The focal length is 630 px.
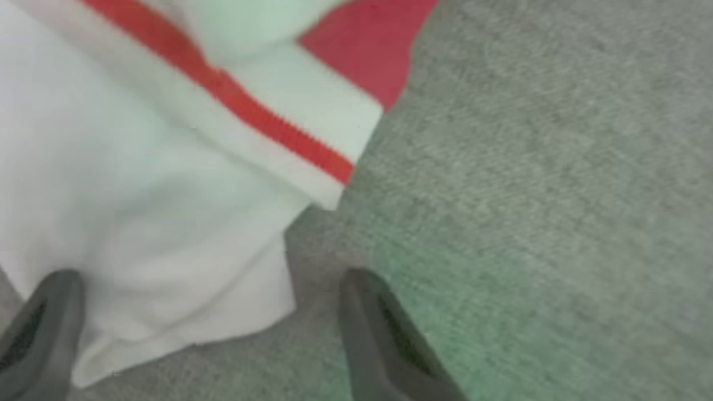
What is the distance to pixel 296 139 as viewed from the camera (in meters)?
0.084

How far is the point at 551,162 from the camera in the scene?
0.116 metres

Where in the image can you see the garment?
(145, 37)

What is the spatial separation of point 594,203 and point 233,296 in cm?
6.4

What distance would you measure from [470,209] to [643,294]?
0.034m

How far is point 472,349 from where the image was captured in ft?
0.368

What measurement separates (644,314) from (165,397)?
0.267 feet

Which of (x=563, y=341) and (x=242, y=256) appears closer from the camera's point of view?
(x=242, y=256)

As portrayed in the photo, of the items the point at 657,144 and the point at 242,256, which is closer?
the point at 242,256

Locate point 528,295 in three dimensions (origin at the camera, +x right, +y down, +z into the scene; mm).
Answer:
(27, 16, 115)

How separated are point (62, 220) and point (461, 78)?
0.068m

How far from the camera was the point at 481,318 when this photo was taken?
112 mm

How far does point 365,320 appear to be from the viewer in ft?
0.307

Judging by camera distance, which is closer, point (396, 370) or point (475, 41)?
point (396, 370)

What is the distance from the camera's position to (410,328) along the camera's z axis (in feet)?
0.306

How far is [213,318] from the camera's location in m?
0.094

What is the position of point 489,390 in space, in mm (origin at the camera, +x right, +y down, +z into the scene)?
(21, 31, 113)

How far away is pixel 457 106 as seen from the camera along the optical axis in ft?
0.363
